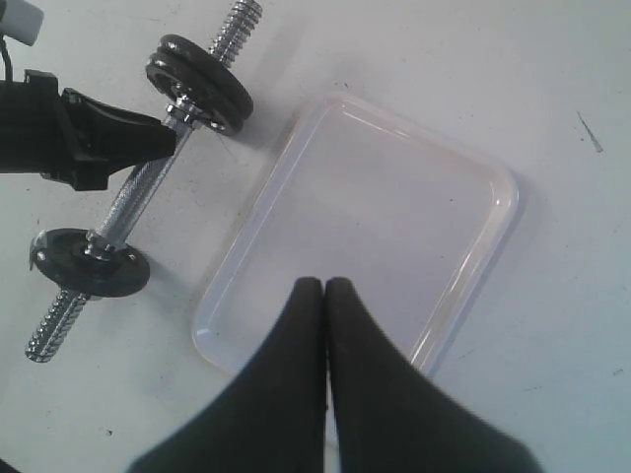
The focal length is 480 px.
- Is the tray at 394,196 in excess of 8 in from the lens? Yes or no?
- Yes
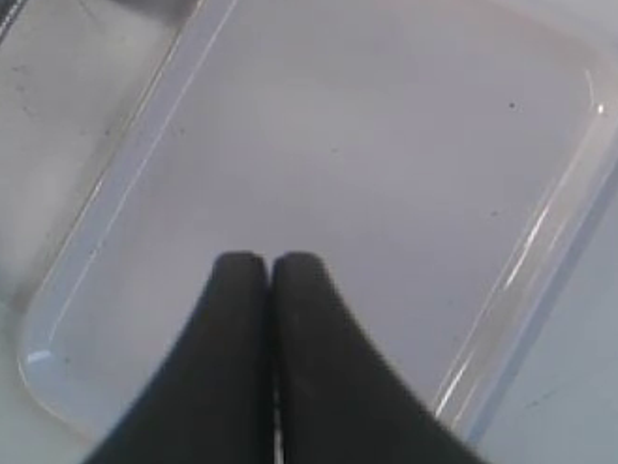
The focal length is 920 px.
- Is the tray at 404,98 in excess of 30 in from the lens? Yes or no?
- No
